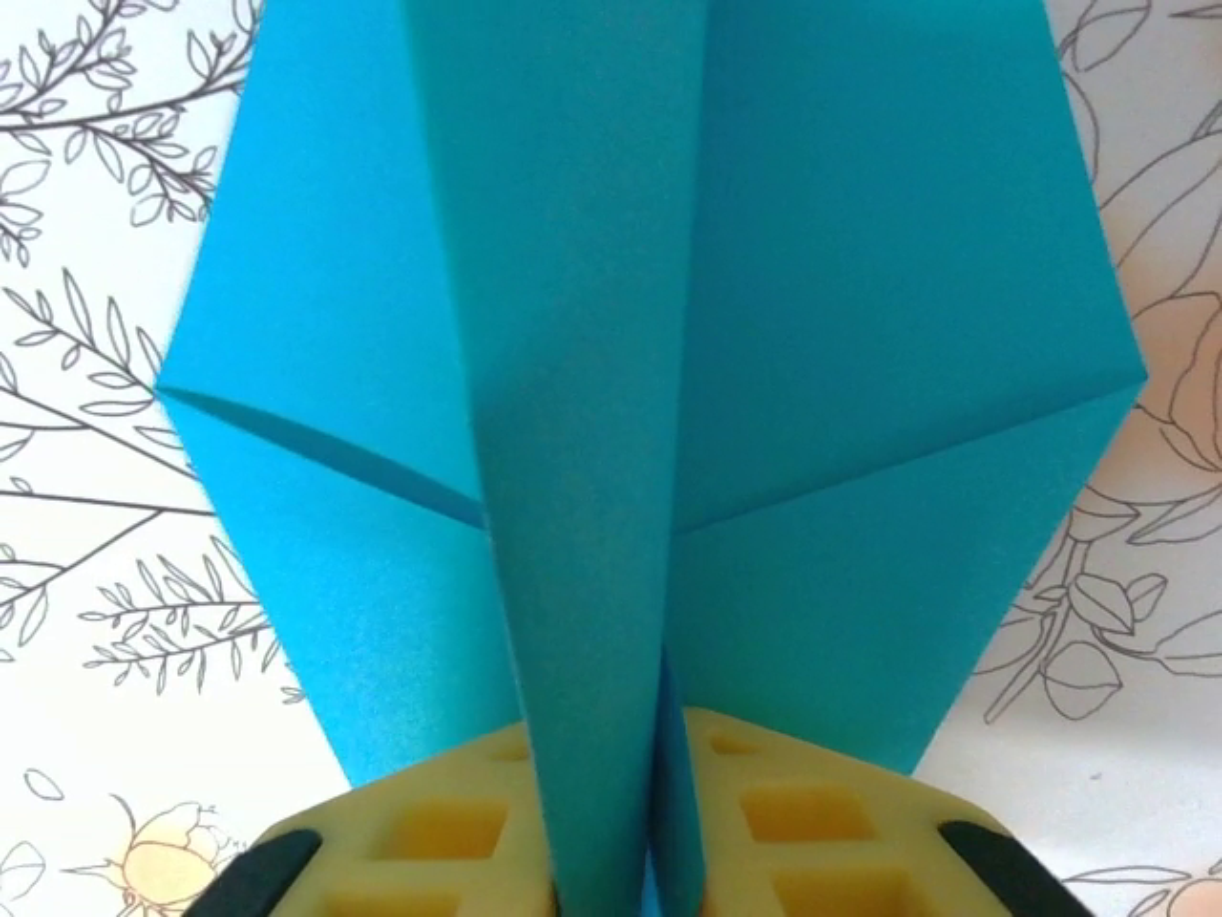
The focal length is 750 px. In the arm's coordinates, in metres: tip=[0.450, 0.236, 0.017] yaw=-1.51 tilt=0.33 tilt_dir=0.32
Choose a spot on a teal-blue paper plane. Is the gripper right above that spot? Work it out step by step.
Teal-blue paper plane: pixel (800, 268)
Spot straight below the gripper: (626, 742)
Gap right in the picture ≈ 0.019 m
Gap up in the picture ≈ 0.057 m
Picture right, in the arm's axes = (cos(yaw), sin(yaw)) = (cos(-1.51), sin(-1.51)) = (0.061, -0.998)
Picture up, in the arm's axes = (-sin(yaw), cos(yaw)) = (0.998, 0.061)
Move = gap right × picture right + gap up × picture up = 0.019 × (0.061, -0.998) + 0.057 × (0.998, 0.061) = (0.058, -0.015) m
Goal = tip + move = (0.450, 0.236) + (0.058, -0.015) = (0.508, 0.221) m
Distance to move = √(0.058² + (-0.015)²) = 0.060 m
Lined up (within 0.02 m)? 0.060 ≥ 0.02, so no
